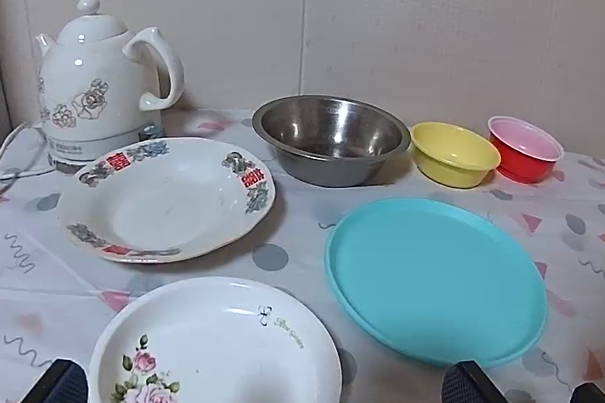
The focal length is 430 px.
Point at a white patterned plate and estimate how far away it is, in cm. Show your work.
Pixel: (168, 199)
Edges: (60, 214), (273, 186)
Span in pixels = sqrt((273 - 60)**2 + (214 - 186)**2) = 215 px
Actual span ~ 19.4 cm
Depth = focal length * actual span / span in pixels = 430 * 19.4 / 215 = 38.8 cm
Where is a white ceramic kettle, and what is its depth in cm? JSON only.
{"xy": [99, 77], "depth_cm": 40.6}
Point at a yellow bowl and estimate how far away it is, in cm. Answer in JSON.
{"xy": [442, 139], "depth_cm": 51.4}
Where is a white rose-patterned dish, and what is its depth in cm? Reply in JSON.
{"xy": [215, 381], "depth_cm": 26.1}
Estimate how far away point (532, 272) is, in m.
0.341
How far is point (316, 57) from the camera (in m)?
0.556
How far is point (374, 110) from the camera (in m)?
0.499
